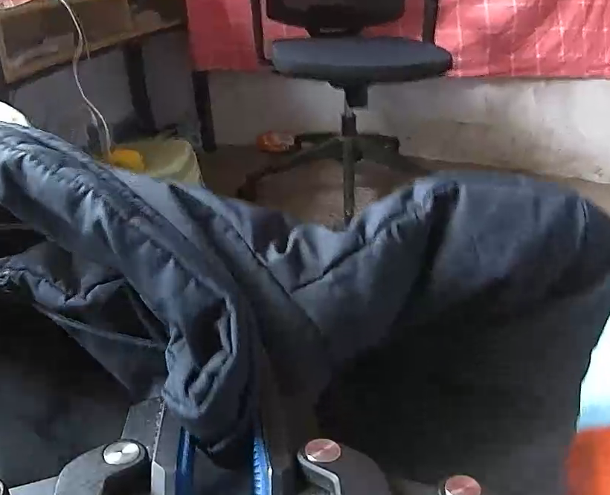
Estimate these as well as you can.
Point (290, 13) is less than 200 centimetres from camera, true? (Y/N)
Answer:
Y
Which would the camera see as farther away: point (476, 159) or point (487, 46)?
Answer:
point (476, 159)
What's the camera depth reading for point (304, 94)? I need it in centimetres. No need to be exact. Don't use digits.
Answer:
one hundred sixty-six centimetres
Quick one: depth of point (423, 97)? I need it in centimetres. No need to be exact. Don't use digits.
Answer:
one hundred fifty-eight centimetres
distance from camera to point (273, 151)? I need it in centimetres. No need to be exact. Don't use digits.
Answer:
one hundred seventy-five centimetres
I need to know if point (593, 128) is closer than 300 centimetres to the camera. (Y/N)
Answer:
Y
